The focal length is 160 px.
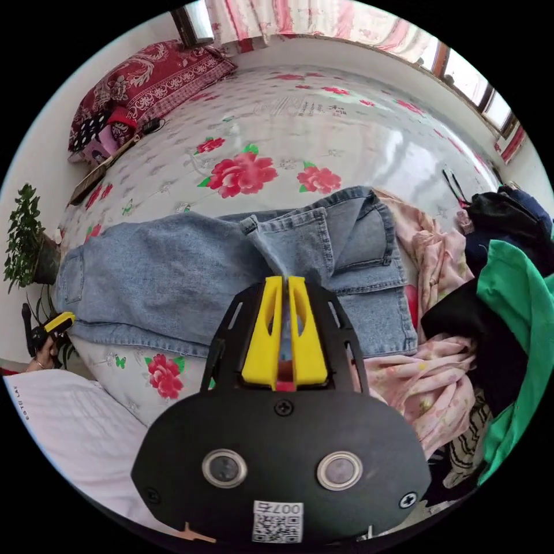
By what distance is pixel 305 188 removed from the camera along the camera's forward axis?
39.1cm

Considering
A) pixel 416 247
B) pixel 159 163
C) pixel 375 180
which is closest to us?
pixel 416 247

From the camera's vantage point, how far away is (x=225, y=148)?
46.9 centimetres

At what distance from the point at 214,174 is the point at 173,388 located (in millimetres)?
634

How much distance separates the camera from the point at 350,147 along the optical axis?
0.42 m

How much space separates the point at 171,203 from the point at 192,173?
0.14 metres

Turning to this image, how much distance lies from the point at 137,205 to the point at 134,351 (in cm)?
54.0

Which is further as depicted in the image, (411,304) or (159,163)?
(159,163)

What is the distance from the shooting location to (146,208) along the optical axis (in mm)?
453

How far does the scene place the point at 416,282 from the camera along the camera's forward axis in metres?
0.31

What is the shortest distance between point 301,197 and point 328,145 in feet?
0.92

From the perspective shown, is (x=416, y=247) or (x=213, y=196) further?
(x=213, y=196)

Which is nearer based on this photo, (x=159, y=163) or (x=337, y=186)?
(x=337, y=186)

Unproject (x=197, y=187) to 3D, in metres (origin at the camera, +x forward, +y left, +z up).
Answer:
(0.436, 0.248, 0.306)

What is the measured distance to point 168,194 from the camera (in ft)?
1.48

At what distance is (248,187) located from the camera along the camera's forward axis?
411mm

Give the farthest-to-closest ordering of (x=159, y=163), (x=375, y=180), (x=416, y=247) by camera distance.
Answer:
(x=159, y=163) > (x=375, y=180) > (x=416, y=247)

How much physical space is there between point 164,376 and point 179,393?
59 mm

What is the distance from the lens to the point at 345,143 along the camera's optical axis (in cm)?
42.4

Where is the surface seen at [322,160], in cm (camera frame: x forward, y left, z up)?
(41.0, -14.9, 38.1)

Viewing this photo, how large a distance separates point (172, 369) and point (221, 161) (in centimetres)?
65.2

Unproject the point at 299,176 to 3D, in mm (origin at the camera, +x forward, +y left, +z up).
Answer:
(402, -71, 302)

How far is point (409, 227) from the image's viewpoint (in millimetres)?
329
